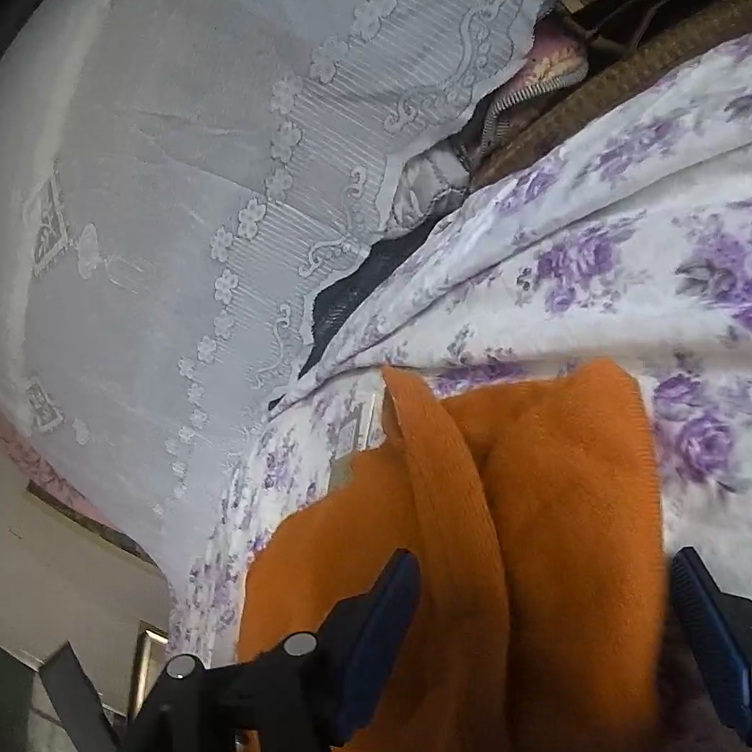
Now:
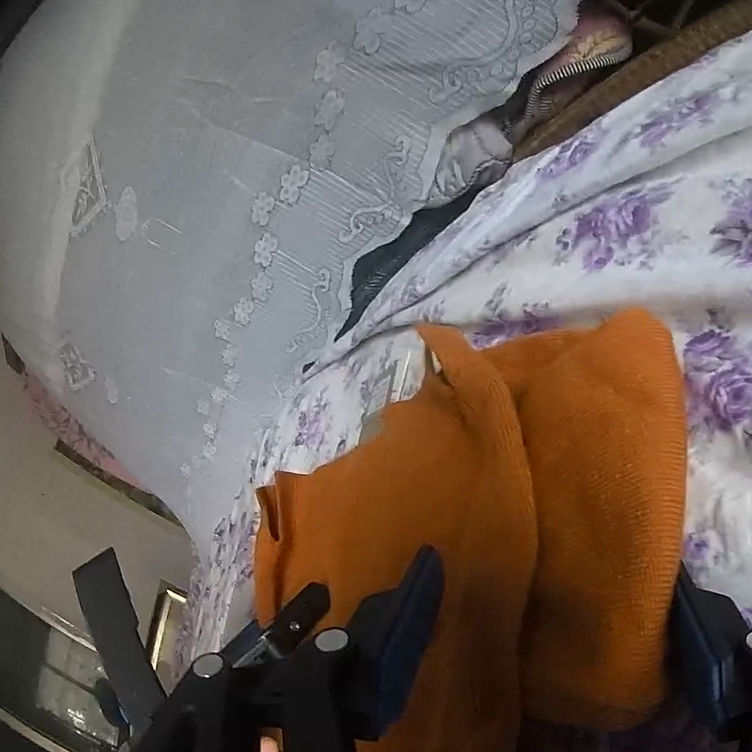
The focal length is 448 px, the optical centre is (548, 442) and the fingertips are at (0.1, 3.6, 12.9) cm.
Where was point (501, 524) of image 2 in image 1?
[471, 587]
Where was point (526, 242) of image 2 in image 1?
[486, 281]
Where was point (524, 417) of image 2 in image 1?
[489, 475]
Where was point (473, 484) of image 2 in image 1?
[440, 544]
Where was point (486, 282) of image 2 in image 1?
[447, 323]
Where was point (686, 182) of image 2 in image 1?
[649, 217]
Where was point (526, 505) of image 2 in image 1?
[494, 569]
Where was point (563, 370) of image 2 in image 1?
[529, 425]
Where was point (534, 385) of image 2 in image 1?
[500, 440]
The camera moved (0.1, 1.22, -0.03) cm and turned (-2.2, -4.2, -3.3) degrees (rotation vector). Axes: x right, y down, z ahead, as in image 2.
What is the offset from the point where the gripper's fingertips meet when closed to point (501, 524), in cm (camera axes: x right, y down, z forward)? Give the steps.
Same point in image 1: (471, 587)
Lens distortion: too large to triangulate
Estimated depth ~ 12.6 cm
Right of the camera = (x - centre x) * depth / focal length = (501 - 548) * 12.6 / 448 = -1.3 cm
Down from the camera = (y - centre y) * depth / focal length = (524 - 442) * 12.6 / 448 = 2.3 cm
From the fingertips = (right, down, depth) - fingertips = (-1.3, 2.3, 12.6) - (0.1, 3.6, 12.9) = (-1.4, -1.3, -0.3) cm
Is that point where the fingertips would close? maybe
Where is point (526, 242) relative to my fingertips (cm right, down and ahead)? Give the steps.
Same point in image 1: (486, 281)
Lens distortion: too large to triangulate
Estimated depth ~ 22.0 cm
Right of the camera ~ -1.2 cm
Down from the camera ~ -10.6 cm
From the fingertips = (right, down, depth) - fingertips = (-1.2, -10.6, 22.0) - (0.1, 3.6, 12.9) = (-1.3, -14.2, 9.1) cm
Is that point where the fingertips would close? no
